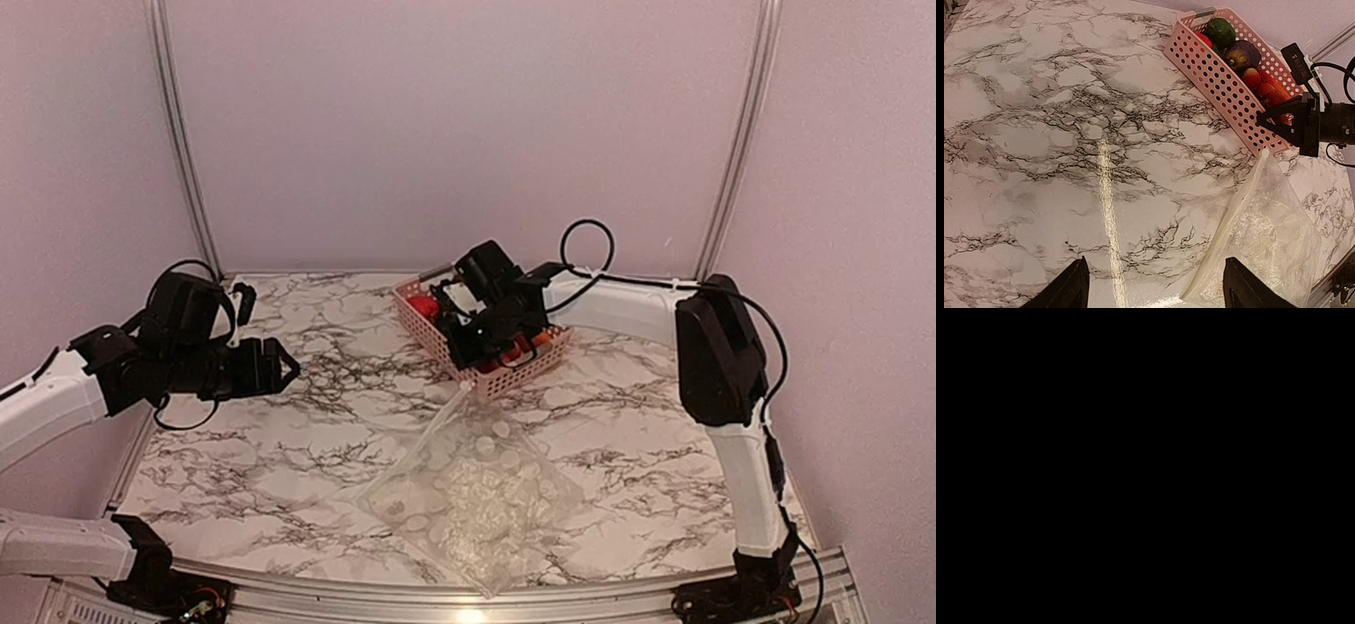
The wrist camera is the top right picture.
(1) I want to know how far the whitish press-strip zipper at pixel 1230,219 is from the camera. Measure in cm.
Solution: Approximately 30.6 cm.
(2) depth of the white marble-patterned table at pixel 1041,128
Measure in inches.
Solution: 10.1 in, roughly.
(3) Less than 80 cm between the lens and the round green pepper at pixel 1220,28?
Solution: yes
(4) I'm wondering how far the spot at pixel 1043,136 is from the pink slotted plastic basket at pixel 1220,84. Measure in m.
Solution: approx 0.280 m
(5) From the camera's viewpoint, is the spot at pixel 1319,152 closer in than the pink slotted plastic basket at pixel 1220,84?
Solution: no
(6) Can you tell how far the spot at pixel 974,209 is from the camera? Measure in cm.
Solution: The depth is 19.5 cm.
